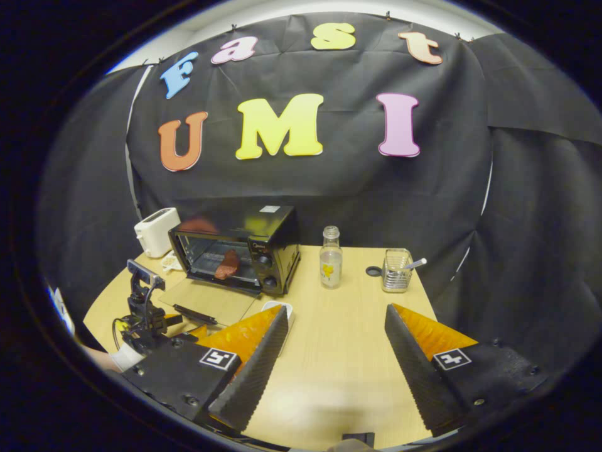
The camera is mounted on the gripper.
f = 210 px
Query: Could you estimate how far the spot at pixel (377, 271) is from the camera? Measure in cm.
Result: Approximately 58.3 cm.
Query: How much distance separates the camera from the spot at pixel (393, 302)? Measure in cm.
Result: Approximately 44.5 cm.
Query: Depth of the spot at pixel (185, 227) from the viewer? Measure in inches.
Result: Approximately 20.9 in.
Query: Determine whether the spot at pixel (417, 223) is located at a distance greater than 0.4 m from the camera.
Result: Yes.
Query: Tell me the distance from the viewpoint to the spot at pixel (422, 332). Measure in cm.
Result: Approximately 8.5 cm.
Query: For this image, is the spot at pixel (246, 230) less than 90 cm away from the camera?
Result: Yes.
